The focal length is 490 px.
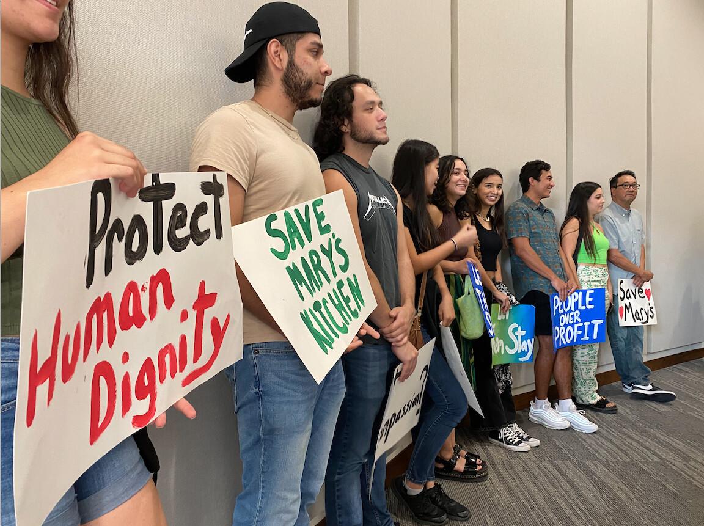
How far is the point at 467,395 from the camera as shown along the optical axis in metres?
1.84

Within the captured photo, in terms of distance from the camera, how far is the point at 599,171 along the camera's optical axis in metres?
3.67

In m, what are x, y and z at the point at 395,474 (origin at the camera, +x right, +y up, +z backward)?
(0.20, -0.95, -2.18)

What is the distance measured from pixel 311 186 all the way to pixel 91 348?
2.32 ft

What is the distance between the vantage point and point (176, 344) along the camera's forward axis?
0.68 m

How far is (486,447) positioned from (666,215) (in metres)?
2.95

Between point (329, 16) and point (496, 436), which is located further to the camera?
point (496, 436)

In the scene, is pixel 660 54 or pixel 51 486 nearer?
pixel 51 486

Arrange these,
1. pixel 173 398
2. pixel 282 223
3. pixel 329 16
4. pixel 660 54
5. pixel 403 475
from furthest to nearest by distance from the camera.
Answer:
1. pixel 660 54
2. pixel 403 475
3. pixel 329 16
4. pixel 282 223
5. pixel 173 398

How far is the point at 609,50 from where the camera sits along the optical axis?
3730mm

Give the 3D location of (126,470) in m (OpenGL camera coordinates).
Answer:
(-0.29, -0.27, -0.63)

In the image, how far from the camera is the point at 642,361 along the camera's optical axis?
348cm

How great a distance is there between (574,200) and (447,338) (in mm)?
1965

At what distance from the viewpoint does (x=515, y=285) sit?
3.00m

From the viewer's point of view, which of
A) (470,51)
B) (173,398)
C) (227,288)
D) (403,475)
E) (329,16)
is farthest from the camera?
(470,51)

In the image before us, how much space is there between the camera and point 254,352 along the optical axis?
1.02 m

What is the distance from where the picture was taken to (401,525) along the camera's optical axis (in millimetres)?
1773

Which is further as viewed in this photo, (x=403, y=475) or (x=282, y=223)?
(x=403, y=475)

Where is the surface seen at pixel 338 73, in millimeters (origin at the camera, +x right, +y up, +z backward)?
(-48, 699, -1797)

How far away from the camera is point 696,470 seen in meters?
2.21

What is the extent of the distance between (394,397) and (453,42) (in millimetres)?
2074

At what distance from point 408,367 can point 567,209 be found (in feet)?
8.09

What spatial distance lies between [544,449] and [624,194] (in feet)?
6.68
